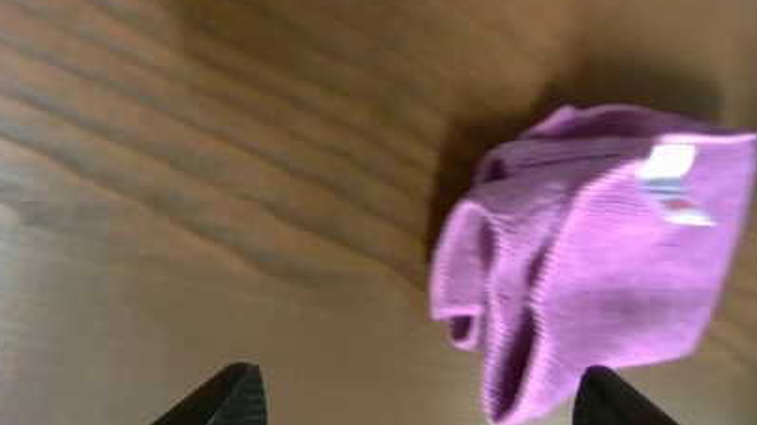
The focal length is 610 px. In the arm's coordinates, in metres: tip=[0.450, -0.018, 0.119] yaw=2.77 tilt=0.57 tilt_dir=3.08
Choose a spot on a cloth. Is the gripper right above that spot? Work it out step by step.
Cloth: pixel (579, 273)
Where the gripper would land: (211, 187)
Error right in the image ≈ 0.127 m
Error up in the image ≈ -0.043 m
Image right, in the arm's axes = (cos(yaw), sin(yaw)) = (cos(2.77), sin(2.77)) = (-0.932, 0.363)
Image up, in the arm's axes = (-sin(yaw), cos(yaw)) = (-0.363, -0.932)
Move = error right × image right + error up × image up = 0.127 × (-0.932, 0.363) + (-0.043) × (-0.363, -0.932) = (-0.103, 0.086) m
New position = tip + move = (0.450, -0.018) + (-0.103, 0.086) = (0.347, 0.068) m
Distance to move = √((-0.103)² + 0.086²) = 0.134 m
Lined up (within 0.02 m)? 0.134 ≥ 0.02, so no
